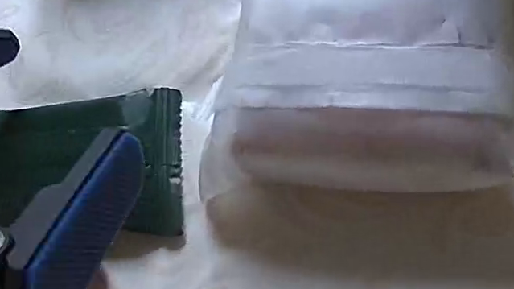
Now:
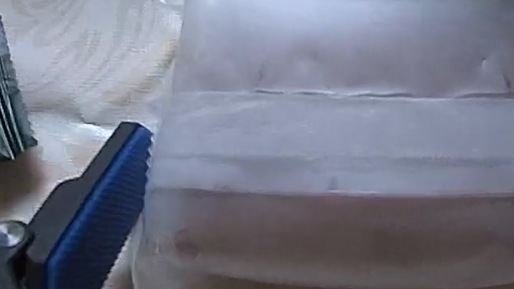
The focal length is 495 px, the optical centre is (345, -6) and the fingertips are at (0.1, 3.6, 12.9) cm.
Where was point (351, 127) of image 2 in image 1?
[350, 65]
